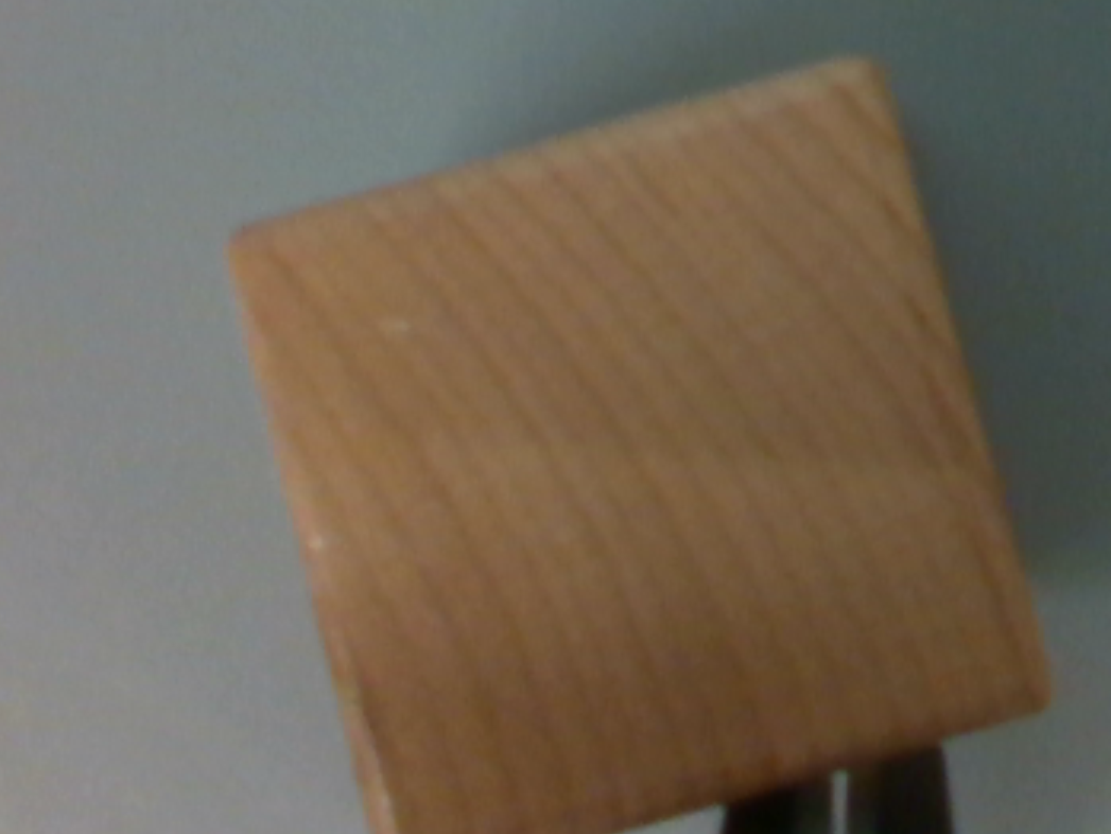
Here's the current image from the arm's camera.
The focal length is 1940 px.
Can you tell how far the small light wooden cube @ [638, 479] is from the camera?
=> 12 cm
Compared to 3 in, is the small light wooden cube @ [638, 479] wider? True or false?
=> False
